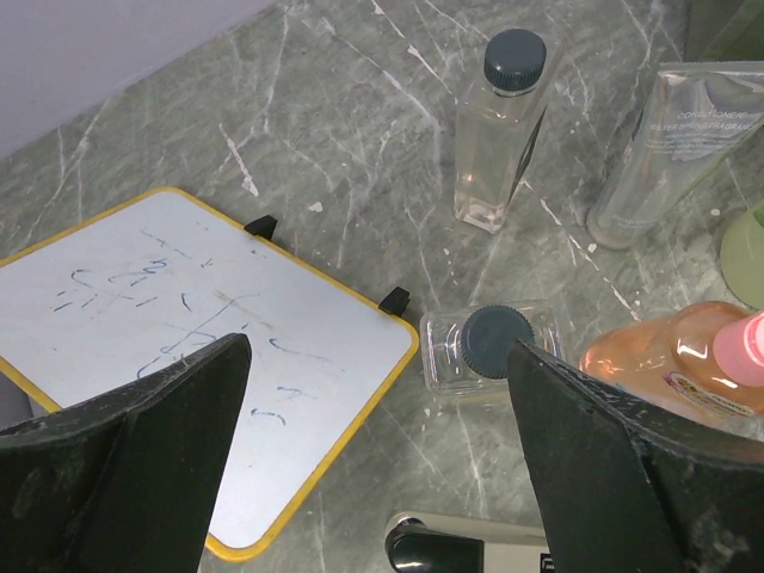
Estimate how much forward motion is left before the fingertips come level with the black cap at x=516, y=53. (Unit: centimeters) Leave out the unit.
20.1
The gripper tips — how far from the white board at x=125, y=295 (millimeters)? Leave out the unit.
285
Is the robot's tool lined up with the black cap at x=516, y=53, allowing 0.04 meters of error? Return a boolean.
false
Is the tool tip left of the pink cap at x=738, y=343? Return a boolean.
true
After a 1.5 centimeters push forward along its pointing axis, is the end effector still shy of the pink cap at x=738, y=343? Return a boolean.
true
